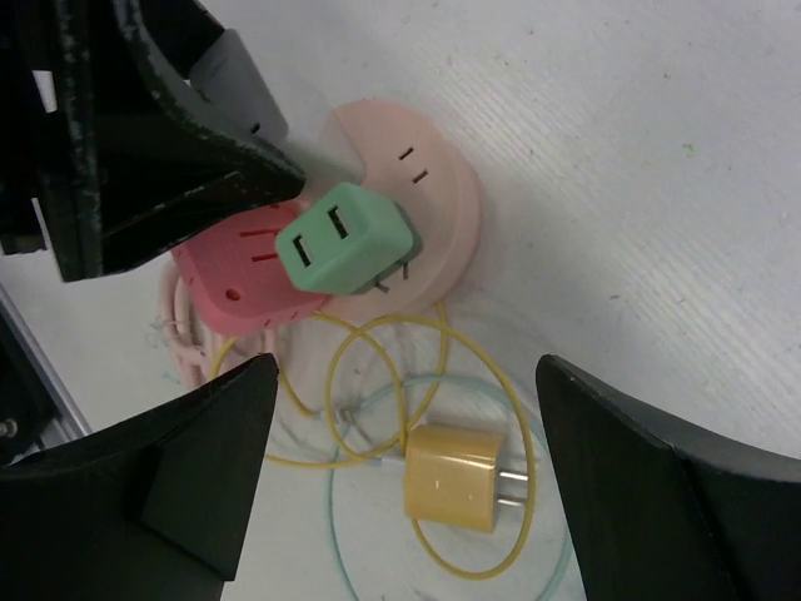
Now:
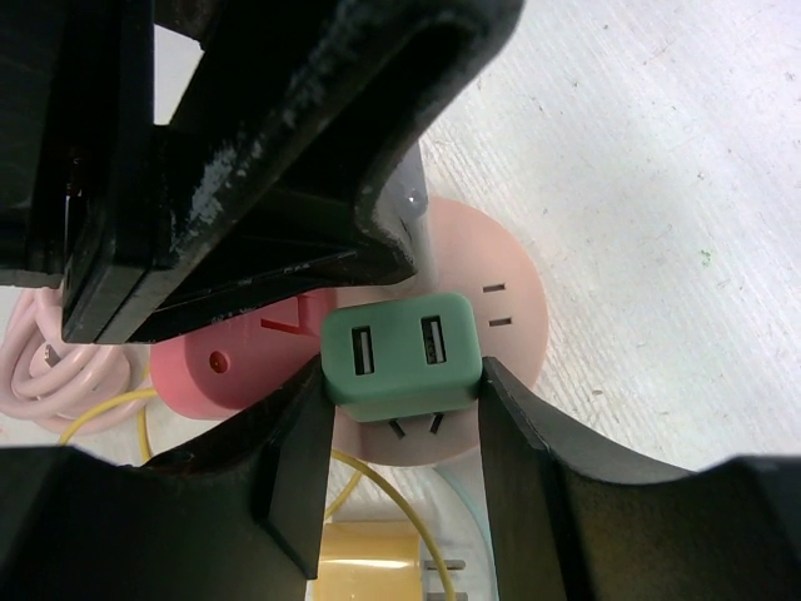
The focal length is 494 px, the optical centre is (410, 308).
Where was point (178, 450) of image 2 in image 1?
on the gripper
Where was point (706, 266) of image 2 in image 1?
[691, 157]
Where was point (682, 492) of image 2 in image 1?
on the gripper
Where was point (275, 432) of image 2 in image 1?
on the gripper
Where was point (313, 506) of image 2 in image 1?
on the gripper
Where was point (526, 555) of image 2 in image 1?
on the gripper
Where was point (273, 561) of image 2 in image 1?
on the gripper
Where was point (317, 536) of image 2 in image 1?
on the gripper
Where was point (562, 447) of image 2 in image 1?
on the gripper
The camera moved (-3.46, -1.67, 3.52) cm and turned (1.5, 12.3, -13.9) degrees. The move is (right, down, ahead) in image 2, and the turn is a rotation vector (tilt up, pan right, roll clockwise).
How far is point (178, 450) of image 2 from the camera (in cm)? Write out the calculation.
In image 1: it moves with the camera, so can't triangulate
Estimated depth ≈ 7.8 cm
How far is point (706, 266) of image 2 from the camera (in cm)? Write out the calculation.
In image 1: (691, 157)
Lens distortion: small
With the camera's turn undone = (691, 157) rotated by (-1.5, -12.3, 13.9) degrees = (587, 237)
Parallax in x = 587 - 706 = -119 px
Pixels from centre = 587 - 410 = 177 px
Depth = (focal length × move right - pixels from centre × move ahead) / parallax = (494 × (-3.46) - 177 × 3.52) / (-119) = (-1709.24 - 623.04) / (-119) = -2332.28 / (-119) = 19.6 cm
